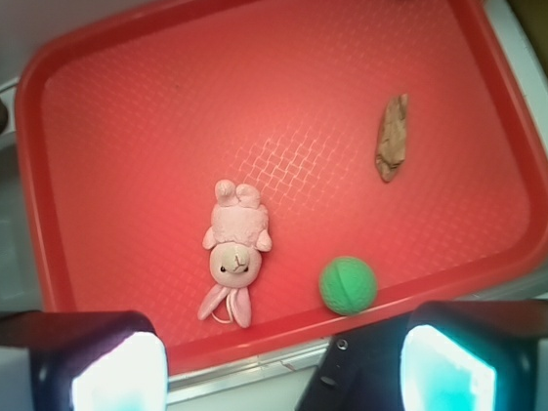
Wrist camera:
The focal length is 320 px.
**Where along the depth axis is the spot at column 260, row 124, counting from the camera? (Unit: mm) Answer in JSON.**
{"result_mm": 271}

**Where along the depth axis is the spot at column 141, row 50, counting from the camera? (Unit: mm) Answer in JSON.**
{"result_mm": 286}

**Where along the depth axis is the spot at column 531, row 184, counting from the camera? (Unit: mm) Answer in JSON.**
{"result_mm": 247}

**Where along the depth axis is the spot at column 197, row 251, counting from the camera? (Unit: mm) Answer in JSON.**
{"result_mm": 261}

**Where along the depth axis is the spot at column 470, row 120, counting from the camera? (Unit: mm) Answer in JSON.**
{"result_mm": 262}

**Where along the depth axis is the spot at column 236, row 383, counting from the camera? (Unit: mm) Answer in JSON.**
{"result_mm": 245}

